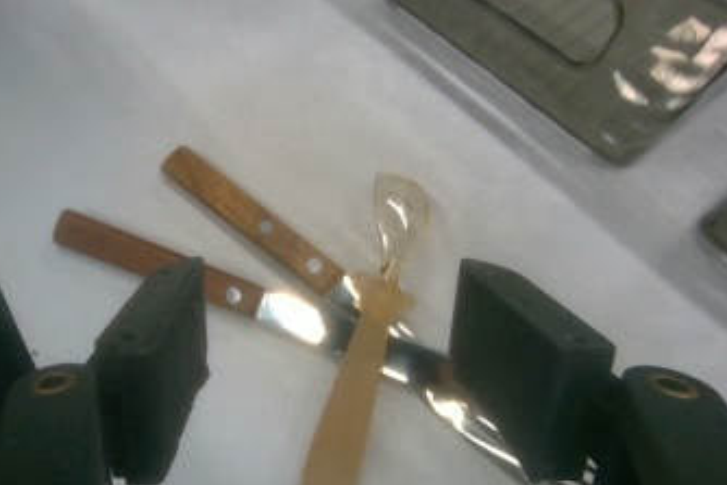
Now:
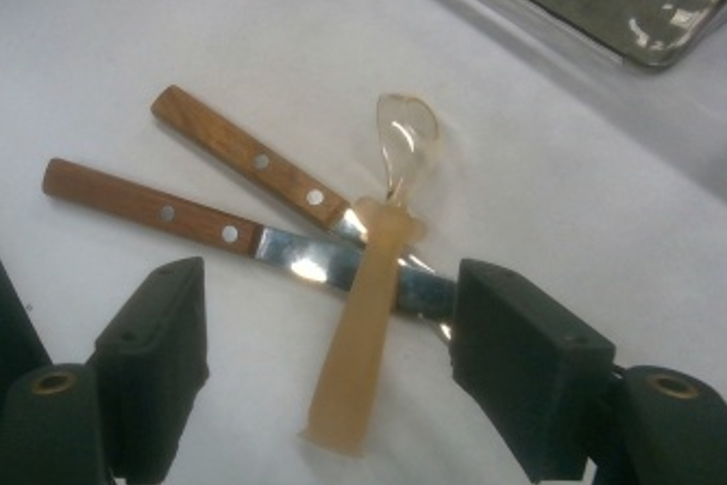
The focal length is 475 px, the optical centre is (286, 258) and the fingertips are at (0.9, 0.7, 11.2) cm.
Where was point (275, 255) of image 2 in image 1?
[275, 316]
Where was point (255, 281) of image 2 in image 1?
[255, 340]
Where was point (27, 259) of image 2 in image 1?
[33, 305]
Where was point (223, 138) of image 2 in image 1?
[229, 201]
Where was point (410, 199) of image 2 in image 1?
[401, 273]
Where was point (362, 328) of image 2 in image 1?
[355, 387]
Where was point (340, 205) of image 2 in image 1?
[337, 274]
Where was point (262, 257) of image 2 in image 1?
[262, 318]
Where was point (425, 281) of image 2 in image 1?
[412, 349]
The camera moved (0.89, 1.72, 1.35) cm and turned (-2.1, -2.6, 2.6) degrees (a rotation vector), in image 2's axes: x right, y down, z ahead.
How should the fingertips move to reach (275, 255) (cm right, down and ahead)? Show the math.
Match in image 1: (275, 316)
Lens distortion: small
Without the rotation = (275, 316) rotated by (2.1, 2.6, -2.6) degrees = (299, 298)
Shift in y = 298 − 255 = 43 px
Pixels from centre = 298 − 258 = 40 px
Depth = (focal length × move down − pixels from centre × move ahead) / shift = (475 × 1.72 − 40 × 1.35) / 43 = (817 − 54) / 43 = 763 / 43 = 17.7 cm
Right of the camera = (x − centre x) × depth / focal length = (275 − 286) × 17.7 / 475 = -0.4 cm
Down from the camera = (y − centre y) × depth / focal length = (255 − 258) × 17.7 / 475 = -0.1 cm
Offset = (right, down, depth) − fingertips = (-0.4, -0.1, 17.7) − (0.9, 0.7, 11.2) = (-1.3, -0.8, 6.5) cm
Would closing now pinch that exact spot? no
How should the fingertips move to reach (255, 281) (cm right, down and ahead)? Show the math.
Match in image 1: (255, 340)
Lens distortion: small
Without the rotation = (255, 340) rotated by (2.1, 2.6, -2.6) degrees = (280, 323)
Shift in y = 323 − 281 = 42 px
Pixels from centre = 323 − 258 = 65 px
Depth = (focal length × move down − pixels from centre × move ahead) / shift = (475 × 1.72 − 65 × 1.35) / 42 = (817 − 87.75) / 42 = 729.25 / 42 = 17.4 cm
Right of the camera = (x − centre x) × depth / focal length = (255 − 286) × 17.4 / 475 = -1.1 cm
Down from the camera = (y − centre y) × depth / focal length = (281 − 258) × 17.4 / 475 = 0.8 cm
Offset = (right, down, depth) − fingertips = (-1.1, 0.8, 17.4) − (0.9, 0.7, 11.2) = (-2.0, 0.1, 6.2) cm
Would closing now pinch that exact spot? no
